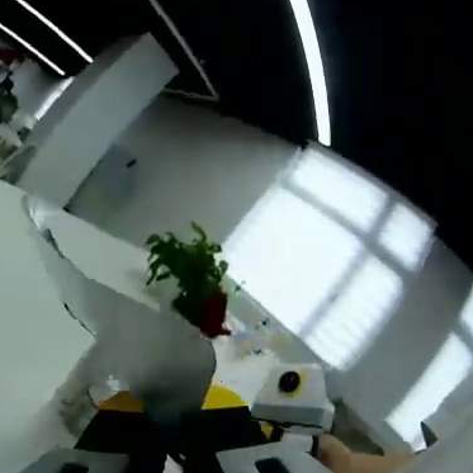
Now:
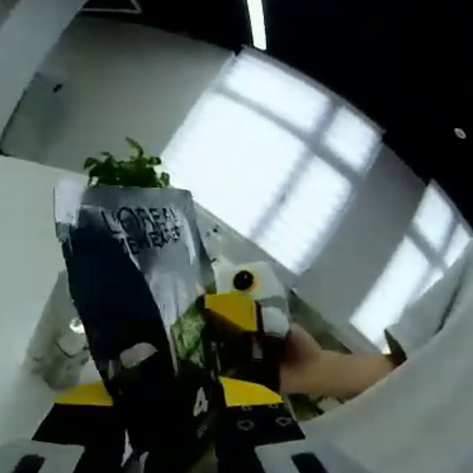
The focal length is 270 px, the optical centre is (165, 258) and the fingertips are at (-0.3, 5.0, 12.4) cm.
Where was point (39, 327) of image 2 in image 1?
[74, 373]
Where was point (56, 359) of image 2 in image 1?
[82, 407]
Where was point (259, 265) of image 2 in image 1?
[306, 368]
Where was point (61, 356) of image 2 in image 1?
[87, 406]
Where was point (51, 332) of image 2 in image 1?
[85, 381]
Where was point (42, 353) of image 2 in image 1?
[71, 397]
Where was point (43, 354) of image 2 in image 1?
[72, 399]
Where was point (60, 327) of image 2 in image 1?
[94, 378]
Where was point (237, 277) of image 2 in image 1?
[284, 377]
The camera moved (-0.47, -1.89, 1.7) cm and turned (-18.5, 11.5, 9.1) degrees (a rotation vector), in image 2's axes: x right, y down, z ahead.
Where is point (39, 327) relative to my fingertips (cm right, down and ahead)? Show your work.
Match in image 1: (74, 373)
Lens distortion: too large to triangulate
Depth ~ 30.2 cm
Right of the camera ~ -15.7 cm
Down from the camera ~ 8.7 cm
Offset = (right, down, depth) - fingertips = (-15.7, 8.7, 30.2) - (-0.3, 5.0, 12.4) = (-15.4, 3.7, 17.8) cm
Between the fingers? no
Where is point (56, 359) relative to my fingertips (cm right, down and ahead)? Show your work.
Match in image 1: (82, 407)
Lens distortion: too large to triangulate
Depth ~ 31.2 cm
Right of the camera ~ -14.2 cm
Down from the camera ~ 13.1 cm
Offset = (right, down, depth) - fingertips = (-14.2, 13.1, 31.2) - (-0.3, 5.0, 12.4) = (-13.9, 8.1, 18.8) cm
Between the fingers? no
